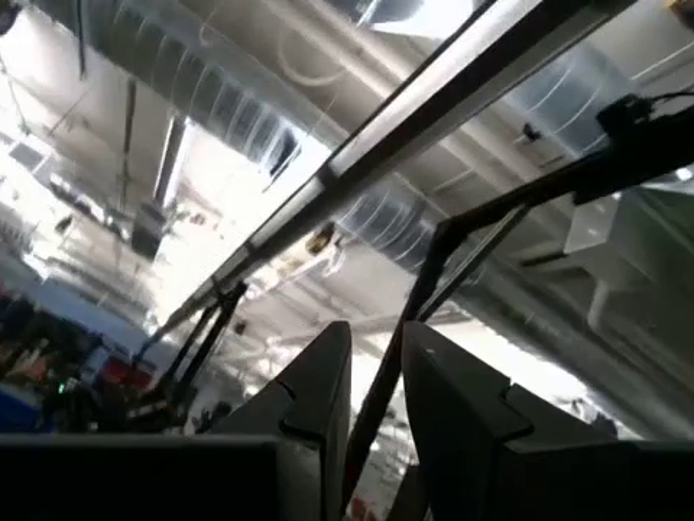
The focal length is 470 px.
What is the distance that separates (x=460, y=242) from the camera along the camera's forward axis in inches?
40.18

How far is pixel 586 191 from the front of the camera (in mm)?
746

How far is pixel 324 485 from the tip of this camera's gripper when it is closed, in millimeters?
54

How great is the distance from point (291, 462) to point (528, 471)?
0.028m

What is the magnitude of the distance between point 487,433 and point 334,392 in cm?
2.2

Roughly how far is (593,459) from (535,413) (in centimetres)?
2.5

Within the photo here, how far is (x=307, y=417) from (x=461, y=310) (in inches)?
128.83

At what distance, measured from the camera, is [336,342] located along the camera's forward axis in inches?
3.60

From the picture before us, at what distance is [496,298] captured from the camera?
3.133 metres

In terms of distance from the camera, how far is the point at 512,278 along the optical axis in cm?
309.3

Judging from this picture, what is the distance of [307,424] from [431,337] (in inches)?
1.65

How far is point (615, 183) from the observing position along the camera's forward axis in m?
0.697

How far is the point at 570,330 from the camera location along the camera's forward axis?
10.544 ft

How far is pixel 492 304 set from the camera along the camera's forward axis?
3.167 metres

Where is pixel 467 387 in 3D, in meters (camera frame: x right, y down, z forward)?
(0.019, 0.020, 0.073)

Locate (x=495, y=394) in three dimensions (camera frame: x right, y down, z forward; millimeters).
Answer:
(22, 20, 70)

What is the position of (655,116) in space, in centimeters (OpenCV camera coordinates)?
(41.0, -19.1, 62.1)

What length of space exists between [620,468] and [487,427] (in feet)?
0.084

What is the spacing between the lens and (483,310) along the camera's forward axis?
3.178 metres
